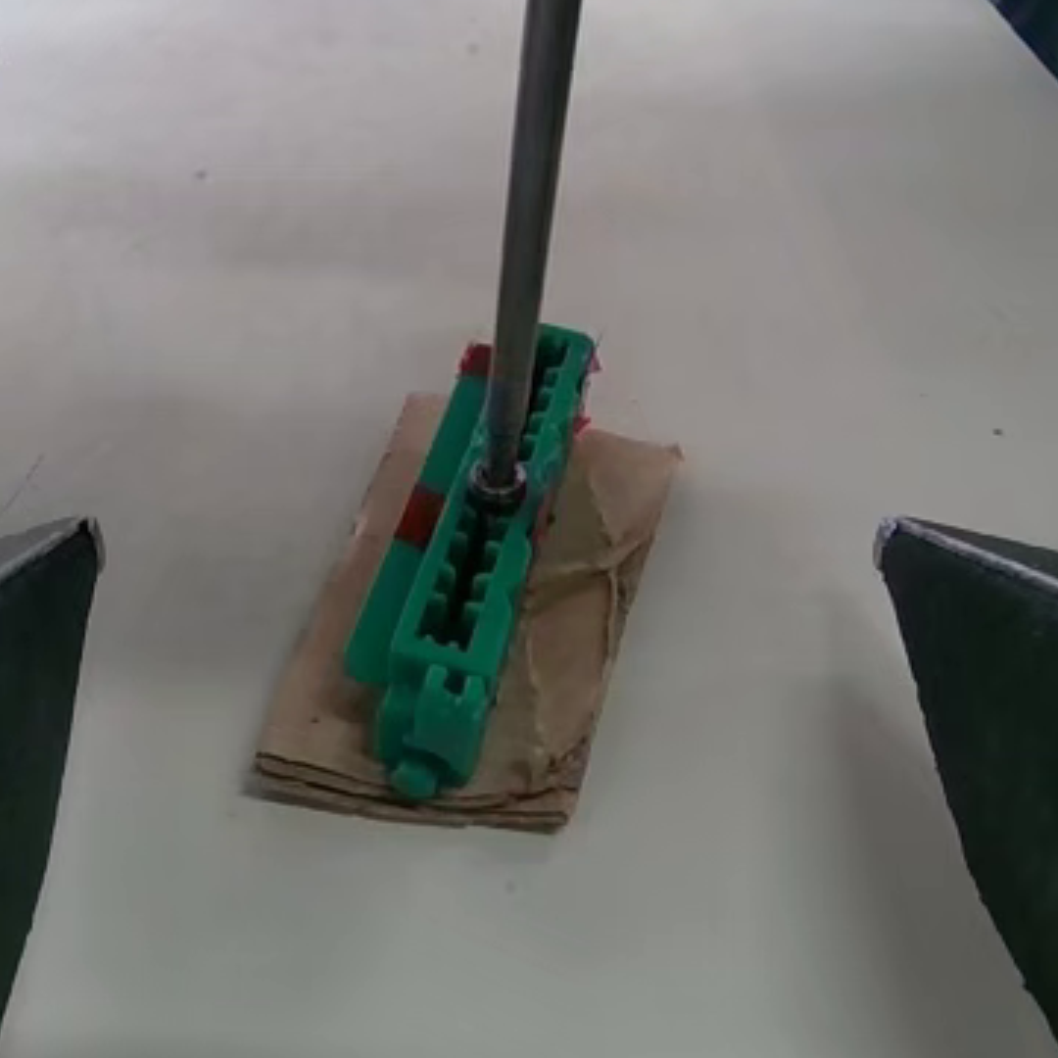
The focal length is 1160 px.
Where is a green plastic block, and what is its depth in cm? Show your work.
Location: (439, 618)
Endpoints: (395, 535), (527, 575)
Apparent size = √((527 - 395)² + (575 - 535)²) = 138 px
Physical size ≈ 1.2 cm
Distance = focal length × physical size / apparent size = 1160 × 1.2 / 138 = 10.1 cm
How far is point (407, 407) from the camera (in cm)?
12.8
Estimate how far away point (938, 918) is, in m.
0.087
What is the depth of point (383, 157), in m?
0.167
